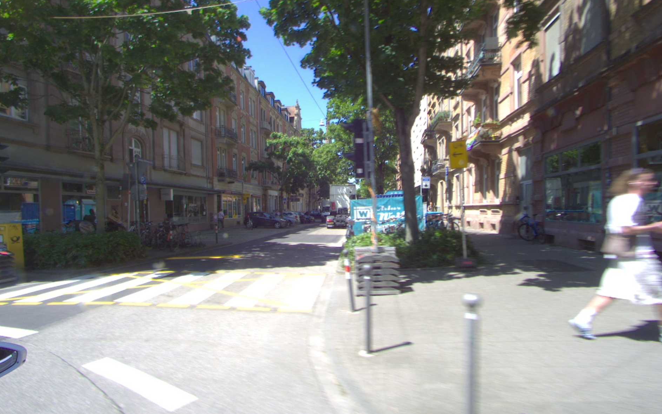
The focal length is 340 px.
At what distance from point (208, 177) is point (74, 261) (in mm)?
20210

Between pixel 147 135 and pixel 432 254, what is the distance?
65.9ft

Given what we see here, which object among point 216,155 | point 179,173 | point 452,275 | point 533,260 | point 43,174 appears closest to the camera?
point 452,275

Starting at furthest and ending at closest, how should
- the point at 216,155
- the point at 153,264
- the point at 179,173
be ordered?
the point at 216,155
the point at 179,173
the point at 153,264

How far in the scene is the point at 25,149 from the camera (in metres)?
14.2

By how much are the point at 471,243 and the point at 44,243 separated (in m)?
14.1

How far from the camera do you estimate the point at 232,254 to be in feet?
42.0

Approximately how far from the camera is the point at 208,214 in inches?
1158

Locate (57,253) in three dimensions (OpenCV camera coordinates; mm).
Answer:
(-7941, 1292, 10027)

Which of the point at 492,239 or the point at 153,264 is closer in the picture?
the point at 153,264

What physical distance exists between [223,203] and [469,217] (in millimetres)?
22053

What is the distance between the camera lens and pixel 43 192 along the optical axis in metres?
14.8

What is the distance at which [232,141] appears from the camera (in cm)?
3253

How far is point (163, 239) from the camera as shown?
1442 cm

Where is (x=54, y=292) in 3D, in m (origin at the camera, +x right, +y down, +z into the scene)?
(-5.80, 1.73, 7.22)

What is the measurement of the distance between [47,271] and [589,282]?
481 inches

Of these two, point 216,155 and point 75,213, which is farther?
point 216,155

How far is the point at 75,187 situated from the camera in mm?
18486

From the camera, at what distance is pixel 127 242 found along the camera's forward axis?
37.9 ft

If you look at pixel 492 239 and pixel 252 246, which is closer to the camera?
pixel 492 239

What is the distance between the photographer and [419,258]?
9142mm

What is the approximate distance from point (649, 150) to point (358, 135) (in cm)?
618

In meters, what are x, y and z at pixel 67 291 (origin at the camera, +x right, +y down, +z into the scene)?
(-5.59, 1.73, 7.32)
